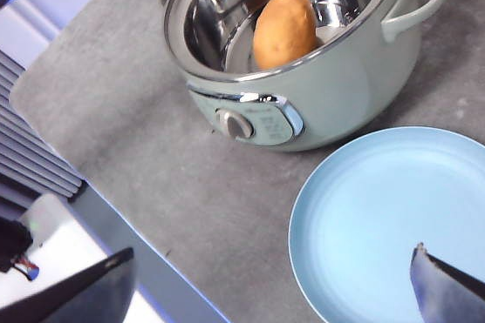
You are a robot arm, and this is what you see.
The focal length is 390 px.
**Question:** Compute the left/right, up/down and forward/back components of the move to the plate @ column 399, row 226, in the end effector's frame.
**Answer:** It's 11 centimetres to the right, 9 centimetres down and 20 centimetres forward.

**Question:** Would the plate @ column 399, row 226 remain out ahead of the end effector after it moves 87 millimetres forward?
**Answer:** Yes

